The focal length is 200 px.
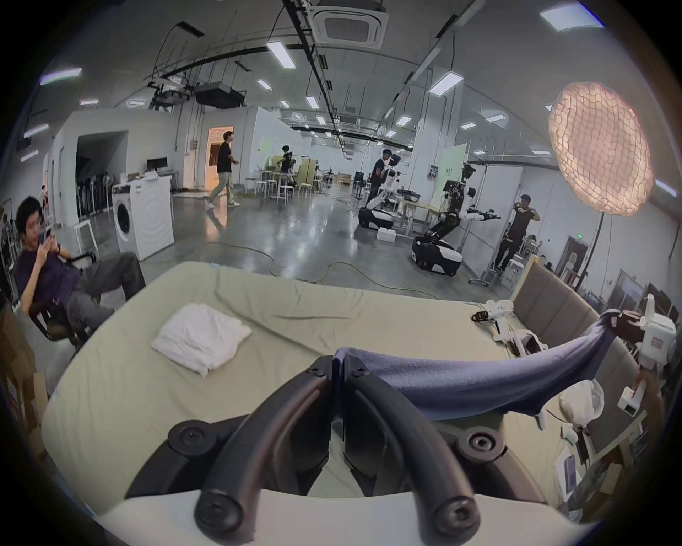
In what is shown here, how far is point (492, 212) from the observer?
2089 millimetres

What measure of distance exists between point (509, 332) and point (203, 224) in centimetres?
375.5

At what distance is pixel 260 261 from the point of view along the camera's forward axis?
77.78 inches

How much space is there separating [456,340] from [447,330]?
0.204ft

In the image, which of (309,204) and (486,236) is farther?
(309,204)

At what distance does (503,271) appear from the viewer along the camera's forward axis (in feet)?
10.43

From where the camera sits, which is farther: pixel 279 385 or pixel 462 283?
pixel 462 283

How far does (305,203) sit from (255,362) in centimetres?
490.9

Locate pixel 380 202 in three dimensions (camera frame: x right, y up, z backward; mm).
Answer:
(792, 1430, -3847)

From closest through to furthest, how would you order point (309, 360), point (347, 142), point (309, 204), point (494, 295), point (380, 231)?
point (309, 360) → point (494, 295) → point (380, 231) → point (309, 204) → point (347, 142)

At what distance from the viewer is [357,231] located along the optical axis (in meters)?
3.58

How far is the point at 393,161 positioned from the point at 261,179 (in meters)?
4.25

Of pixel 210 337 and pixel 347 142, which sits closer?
pixel 210 337

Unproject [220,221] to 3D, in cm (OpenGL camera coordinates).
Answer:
(-202.0, 86.5, -290.8)

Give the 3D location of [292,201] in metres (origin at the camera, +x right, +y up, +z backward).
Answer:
(-1.283, 1.881, -4.945)

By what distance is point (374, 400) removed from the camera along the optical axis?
0.07 meters

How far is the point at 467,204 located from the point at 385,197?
186.4 centimetres

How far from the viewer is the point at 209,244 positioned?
2.12 meters

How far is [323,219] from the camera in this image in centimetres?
393.2

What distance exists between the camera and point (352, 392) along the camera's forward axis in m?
0.08

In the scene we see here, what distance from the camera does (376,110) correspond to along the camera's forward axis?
17.386 ft

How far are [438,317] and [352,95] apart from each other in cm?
747.6

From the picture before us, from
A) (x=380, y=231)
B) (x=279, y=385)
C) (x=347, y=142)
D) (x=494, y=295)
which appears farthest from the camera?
(x=347, y=142)
